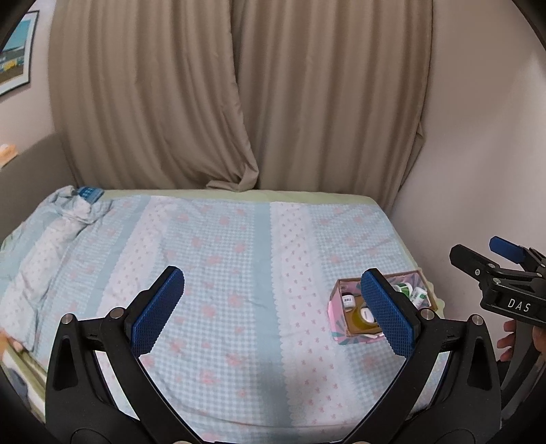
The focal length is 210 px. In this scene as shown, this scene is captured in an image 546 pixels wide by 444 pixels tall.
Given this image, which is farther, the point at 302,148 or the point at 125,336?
the point at 302,148

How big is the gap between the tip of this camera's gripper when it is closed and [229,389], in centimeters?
46.2

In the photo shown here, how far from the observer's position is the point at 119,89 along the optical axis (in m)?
0.665

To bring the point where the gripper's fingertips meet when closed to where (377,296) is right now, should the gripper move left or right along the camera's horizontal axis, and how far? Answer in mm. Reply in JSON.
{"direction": "right", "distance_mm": 51}

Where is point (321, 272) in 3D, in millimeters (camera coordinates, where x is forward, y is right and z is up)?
(670, 161, -206)

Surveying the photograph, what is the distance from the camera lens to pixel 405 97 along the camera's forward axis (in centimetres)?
77.9

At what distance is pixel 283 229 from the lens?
823 mm

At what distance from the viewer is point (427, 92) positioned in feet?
2.342

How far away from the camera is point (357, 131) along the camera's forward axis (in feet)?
3.019

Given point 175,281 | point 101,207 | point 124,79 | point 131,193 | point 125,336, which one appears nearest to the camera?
point 125,336

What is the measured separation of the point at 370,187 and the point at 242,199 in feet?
2.366

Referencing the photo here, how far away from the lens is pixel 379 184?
1.077 metres

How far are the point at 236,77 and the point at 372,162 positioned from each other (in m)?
0.801

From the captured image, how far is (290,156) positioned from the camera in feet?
3.311

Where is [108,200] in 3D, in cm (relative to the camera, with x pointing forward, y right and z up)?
(82.9, -83.6, 5.1)

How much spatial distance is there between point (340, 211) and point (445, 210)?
507mm

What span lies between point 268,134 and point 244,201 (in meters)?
0.323

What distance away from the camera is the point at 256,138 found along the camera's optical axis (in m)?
0.933

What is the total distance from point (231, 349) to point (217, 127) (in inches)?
32.58

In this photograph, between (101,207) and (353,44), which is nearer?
(353,44)

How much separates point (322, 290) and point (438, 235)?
62.2 centimetres

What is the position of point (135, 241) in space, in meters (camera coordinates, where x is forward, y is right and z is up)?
(0.688, -0.536, -0.122)

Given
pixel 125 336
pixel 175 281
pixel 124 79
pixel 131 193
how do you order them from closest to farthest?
pixel 125 336
pixel 175 281
pixel 124 79
pixel 131 193

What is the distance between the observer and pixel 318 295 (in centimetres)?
60.4

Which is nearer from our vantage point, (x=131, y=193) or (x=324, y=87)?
(x=324, y=87)

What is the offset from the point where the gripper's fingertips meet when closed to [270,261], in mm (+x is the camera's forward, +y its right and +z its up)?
(568, -8, -137)

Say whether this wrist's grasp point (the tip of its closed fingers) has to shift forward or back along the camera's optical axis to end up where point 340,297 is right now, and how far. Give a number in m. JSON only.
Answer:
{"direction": "forward", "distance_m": 0.367}
